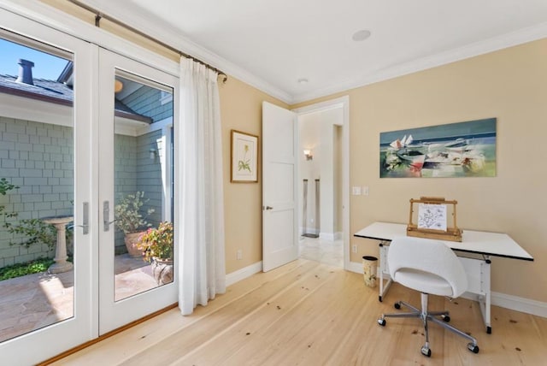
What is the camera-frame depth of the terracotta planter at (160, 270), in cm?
240.8
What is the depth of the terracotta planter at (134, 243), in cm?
220.9
